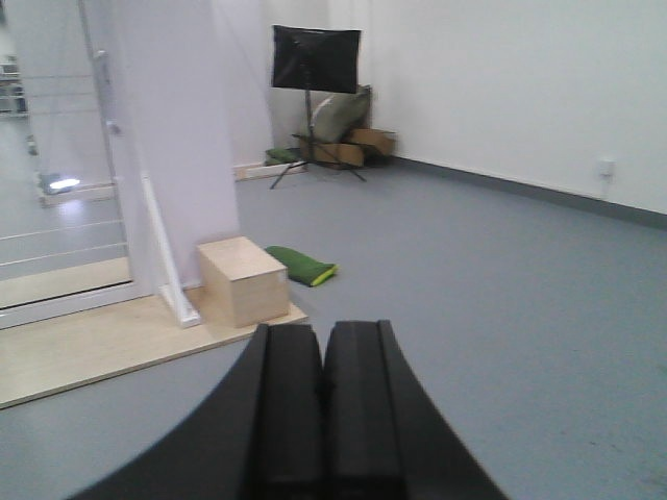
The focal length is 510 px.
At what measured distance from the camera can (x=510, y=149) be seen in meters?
4.131

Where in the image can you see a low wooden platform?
(95, 349)

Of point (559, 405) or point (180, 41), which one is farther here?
point (180, 41)

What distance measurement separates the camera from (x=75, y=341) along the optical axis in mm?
1997

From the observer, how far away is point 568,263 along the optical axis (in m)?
2.732

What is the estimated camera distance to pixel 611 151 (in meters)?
3.440

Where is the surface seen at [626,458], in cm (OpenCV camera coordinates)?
(81.6, 61.7, 139.5)

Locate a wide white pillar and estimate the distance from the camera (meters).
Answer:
[168, 136], 2.280 meters

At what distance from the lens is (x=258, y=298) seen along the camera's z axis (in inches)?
82.03

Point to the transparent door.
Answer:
[52, 156]

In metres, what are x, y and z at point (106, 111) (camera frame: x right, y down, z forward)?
(-0.868, -0.471, 2.121)

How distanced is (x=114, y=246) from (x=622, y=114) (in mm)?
3115

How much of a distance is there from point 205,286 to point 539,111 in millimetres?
2813

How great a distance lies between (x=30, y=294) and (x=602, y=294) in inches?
97.40

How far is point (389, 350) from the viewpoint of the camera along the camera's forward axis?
120 millimetres

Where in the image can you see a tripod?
(315, 57)

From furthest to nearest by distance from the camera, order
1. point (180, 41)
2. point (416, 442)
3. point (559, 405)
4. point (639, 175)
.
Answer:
point (639, 175), point (180, 41), point (559, 405), point (416, 442)

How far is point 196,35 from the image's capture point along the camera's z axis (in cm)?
225.6

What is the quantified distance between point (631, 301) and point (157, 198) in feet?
6.990

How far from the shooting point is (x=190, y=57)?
7.418ft

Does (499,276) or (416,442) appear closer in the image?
(416,442)
